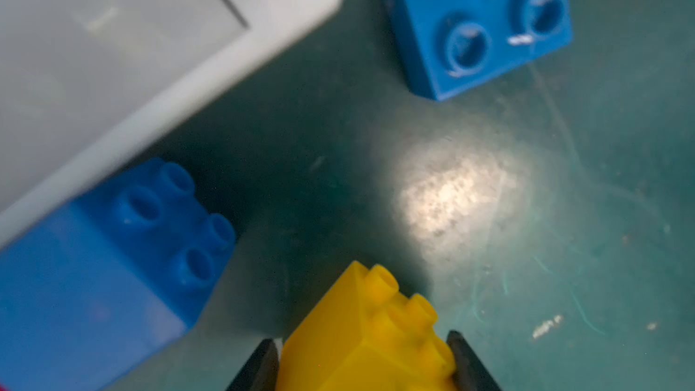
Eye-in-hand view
Q: Horizontally in the photo, is the path from the yellow lego near 367,364 to the blue brick near 98,287 to the right or to the left?
(1) left (2) right
A: 1
Q: To reach the blue brick near 98,287, does the gripper need to move down or up in the image?
(1) up (2) down
A: 1
Q: In this photo, which way must the blue brick near 98,287 travel vertically to reach the yellow lego near 367,364: up or down?
(1) up (2) down
A: 2
